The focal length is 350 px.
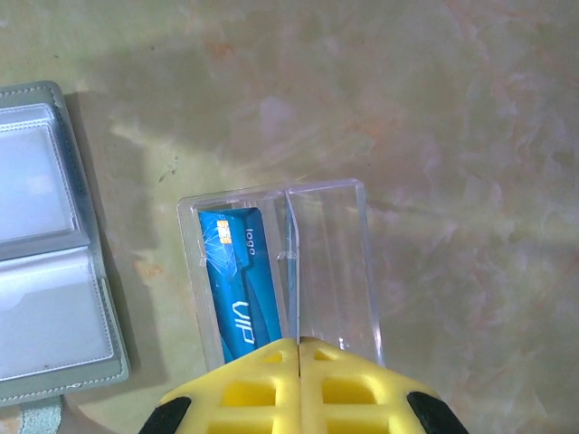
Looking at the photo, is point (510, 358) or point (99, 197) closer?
point (99, 197)

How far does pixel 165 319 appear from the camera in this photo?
0.639 ft

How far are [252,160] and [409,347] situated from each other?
0.142 metres

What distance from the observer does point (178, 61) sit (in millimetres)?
181

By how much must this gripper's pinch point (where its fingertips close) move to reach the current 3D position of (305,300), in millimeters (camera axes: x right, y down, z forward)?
(6, 11, 107)

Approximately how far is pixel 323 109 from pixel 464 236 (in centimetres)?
10.9

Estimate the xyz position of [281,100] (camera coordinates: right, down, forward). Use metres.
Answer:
(-0.005, -0.062, 0.187)

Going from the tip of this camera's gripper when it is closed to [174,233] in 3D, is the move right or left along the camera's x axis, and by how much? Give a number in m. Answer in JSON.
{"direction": "left", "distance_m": 0.065}

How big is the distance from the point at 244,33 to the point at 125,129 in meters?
0.080

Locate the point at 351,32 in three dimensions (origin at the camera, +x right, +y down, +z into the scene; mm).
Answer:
(32, -98, 186)

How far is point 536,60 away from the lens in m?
0.195

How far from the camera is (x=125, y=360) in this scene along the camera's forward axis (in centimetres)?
18.9

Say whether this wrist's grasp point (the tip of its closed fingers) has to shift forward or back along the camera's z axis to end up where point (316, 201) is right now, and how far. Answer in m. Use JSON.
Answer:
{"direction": "forward", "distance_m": 0.101}

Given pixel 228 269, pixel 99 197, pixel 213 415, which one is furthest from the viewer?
pixel 99 197

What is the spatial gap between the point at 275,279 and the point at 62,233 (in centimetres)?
11.1

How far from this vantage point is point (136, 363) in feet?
0.644

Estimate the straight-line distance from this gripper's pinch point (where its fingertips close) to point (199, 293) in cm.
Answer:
11.5

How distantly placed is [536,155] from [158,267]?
0.223 meters

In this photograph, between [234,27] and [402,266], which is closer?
[234,27]

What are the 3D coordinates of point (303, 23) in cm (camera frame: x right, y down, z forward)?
(0.6, -10.1, 18.3)

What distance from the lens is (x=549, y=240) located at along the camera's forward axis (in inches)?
8.17

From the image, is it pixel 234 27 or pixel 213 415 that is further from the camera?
pixel 234 27

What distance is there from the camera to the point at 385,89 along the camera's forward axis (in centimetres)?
19.0

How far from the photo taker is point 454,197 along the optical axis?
0.656ft

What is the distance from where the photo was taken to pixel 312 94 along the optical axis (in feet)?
0.616

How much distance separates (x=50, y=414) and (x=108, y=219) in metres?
0.114

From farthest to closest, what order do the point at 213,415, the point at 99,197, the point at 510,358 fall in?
1. the point at 510,358
2. the point at 99,197
3. the point at 213,415
